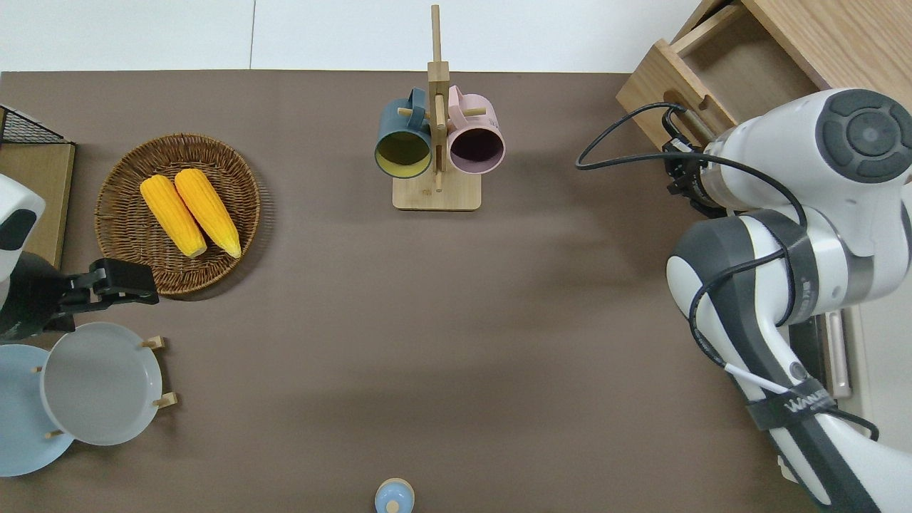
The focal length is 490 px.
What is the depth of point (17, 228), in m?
0.346
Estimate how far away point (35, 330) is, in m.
0.397
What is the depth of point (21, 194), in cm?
34.5
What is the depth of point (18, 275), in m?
0.369
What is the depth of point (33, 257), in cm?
39.7
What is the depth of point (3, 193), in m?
0.342
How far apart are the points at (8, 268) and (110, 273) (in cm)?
8.2
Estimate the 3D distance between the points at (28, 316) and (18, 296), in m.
0.022
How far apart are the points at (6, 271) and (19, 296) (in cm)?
3.2
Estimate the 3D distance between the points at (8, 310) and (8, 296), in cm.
1.0
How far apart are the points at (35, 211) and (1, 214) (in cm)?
2.0
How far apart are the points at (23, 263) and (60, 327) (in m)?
0.153
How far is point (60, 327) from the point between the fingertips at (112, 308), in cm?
4.6
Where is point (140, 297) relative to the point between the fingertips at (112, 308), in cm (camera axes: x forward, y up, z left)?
-2.8, 1.4, -4.8
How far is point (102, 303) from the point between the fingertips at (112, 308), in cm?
7.9
